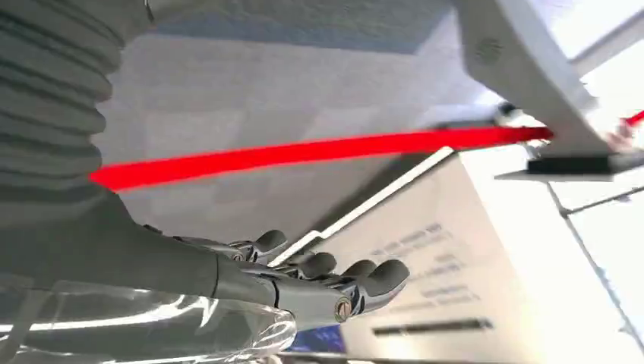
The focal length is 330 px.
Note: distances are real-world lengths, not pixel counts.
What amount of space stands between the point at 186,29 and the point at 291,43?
45.2cm

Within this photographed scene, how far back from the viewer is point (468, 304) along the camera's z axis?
118.64 inches

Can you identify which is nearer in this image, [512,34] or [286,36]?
[512,34]

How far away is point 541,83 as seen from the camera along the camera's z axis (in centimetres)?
94.8

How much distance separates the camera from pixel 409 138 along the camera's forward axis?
2.437 ft

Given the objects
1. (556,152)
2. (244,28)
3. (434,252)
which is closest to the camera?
(556,152)

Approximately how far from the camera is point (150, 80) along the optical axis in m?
1.449

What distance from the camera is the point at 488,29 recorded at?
1058 mm

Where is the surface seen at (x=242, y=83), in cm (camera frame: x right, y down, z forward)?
(-40.4, -50.8, 165.3)

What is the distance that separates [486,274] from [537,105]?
7.584 feet

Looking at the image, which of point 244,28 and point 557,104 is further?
point 244,28

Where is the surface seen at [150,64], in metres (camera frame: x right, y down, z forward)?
(-0.722, -0.506, 1.368)

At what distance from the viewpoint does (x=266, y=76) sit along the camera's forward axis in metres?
1.661

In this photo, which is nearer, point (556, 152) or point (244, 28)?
point (556, 152)

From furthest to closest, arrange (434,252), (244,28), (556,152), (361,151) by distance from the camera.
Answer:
(434,252) > (244,28) > (556,152) > (361,151)

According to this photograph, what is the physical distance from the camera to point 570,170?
2.826 ft

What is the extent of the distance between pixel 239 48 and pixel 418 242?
110.24 inches

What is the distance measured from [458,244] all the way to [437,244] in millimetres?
241

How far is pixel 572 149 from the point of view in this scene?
906mm

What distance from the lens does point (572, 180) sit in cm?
78.9

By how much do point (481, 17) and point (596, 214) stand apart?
2885 mm

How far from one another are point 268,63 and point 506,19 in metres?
1.012

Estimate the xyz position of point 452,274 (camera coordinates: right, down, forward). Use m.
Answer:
(1.251, 0.876, 3.163)
